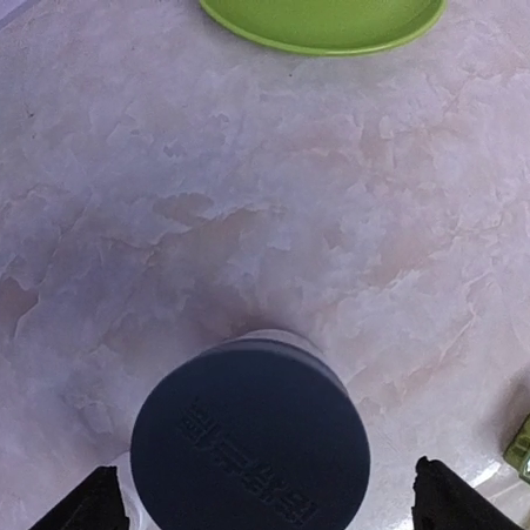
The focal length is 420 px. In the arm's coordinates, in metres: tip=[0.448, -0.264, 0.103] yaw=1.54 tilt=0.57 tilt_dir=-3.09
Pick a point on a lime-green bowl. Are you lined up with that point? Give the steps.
Lime-green bowl: at (297, 26)
Where the gripper would land: (268, 488)
Error right in the image ≈ 0.017 m
Error up in the image ≈ 0.198 m
Image right, in the arm's axes = (cos(yaw), sin(yaw)) = (cos(1.54), sin(1.54)) = (0.031, 1.000)
Image up, in the arm's axes = (-sin(yaw), cos(yaw)) = (-1.000, 0.031)
Move = error right × image right + error up × image up = 0.017 × (0.031, 1.000) + 0.198 × (-1.000, 0.031) = (-0.197, 0.023) m
New position = tip + move = (0.448, -0.264) + (-0.197, 0.023) = (0.251, -0.241) m
Length of the move = √((-0.197)² + 0.023²) = 0.198 m
Lined up (within 0.02 m)? 0.198 ≥ 0.02, so no
